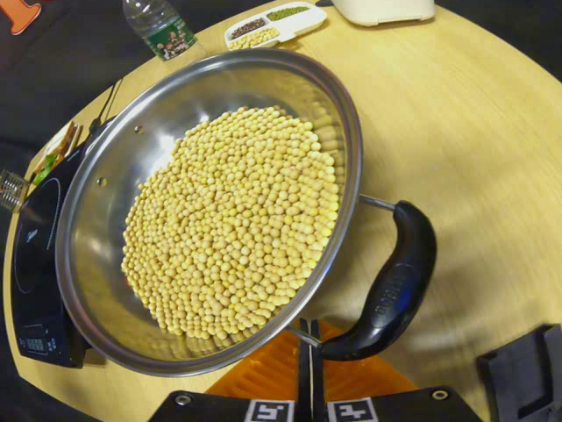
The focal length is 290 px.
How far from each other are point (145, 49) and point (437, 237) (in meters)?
0.70

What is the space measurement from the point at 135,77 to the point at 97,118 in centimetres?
15.6

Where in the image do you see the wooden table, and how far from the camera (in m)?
[512, 162], 0.141 m

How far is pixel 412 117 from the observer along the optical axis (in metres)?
0.19

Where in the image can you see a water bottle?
[157,22]

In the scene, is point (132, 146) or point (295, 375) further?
point (132, 146)

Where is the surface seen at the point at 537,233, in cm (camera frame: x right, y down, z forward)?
(15.6, 1.8, 11.7)

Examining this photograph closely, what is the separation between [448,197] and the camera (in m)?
0.15

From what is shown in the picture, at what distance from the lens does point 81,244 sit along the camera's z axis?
0.20 metres

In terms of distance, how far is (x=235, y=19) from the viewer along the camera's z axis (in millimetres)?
421

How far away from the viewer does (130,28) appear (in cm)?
43.1

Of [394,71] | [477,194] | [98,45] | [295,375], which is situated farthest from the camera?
[98,45]

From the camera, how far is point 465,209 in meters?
0.14

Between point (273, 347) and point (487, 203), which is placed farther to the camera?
point (487, 203)

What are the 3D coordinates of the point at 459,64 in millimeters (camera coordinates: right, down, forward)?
(163, -155, 187)

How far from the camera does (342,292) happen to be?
6.21 inches

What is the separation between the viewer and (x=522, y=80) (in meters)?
0.15

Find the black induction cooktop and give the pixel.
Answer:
(34, 267)

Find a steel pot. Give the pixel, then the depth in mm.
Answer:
(109, 171), 225 mm

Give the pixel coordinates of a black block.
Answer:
(525, 373)

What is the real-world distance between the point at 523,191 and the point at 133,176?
313mm

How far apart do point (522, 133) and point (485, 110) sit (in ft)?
0.12
